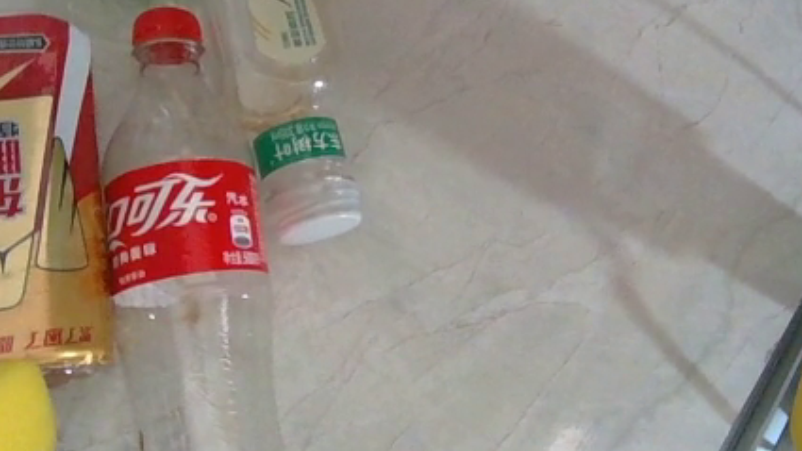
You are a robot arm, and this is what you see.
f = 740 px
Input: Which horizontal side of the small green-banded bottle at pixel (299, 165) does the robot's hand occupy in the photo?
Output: right
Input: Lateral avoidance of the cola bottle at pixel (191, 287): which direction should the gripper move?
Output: right
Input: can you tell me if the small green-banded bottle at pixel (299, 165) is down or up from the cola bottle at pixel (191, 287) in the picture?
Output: up
